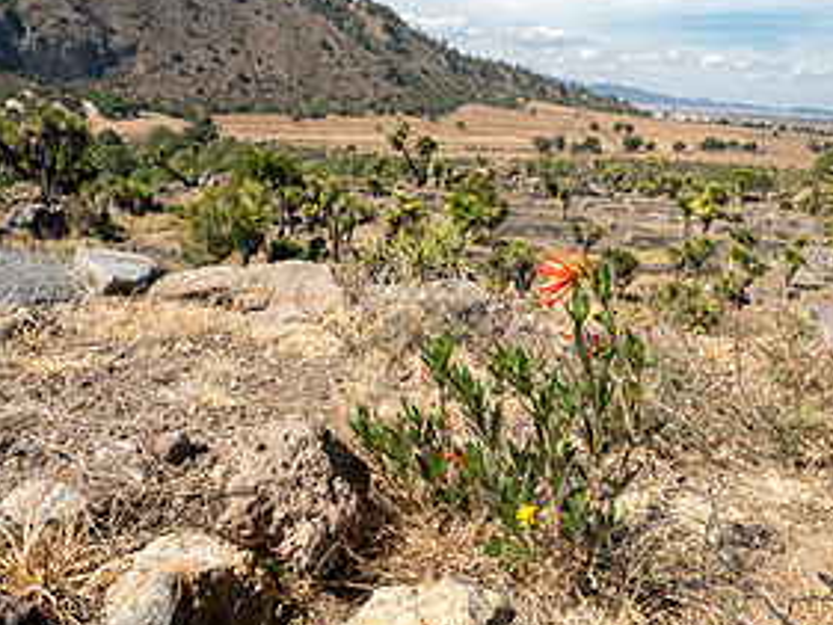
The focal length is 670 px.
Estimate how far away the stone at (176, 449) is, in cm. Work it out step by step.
Endpoints: (144, 444), (207, 449)
Physical span ≈ 29.4 cm
Span in the image = √((207 − 144)² + (449 − 444)²) = 63 px
Depth = focal length × physical span / span in the image = 670 × 29.4 / 63 = 312.7 cm
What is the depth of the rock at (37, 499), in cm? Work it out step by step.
Endpoints: (0, 506), (88, 500)
Physical span ≈ 33.9 cm
Span in the image = √((88 − 0)² + (506 − 500)²) = 88 px
Depth = focal length × physical span / span in the image = 670 × 33.9 / 88 = 258.1 cm
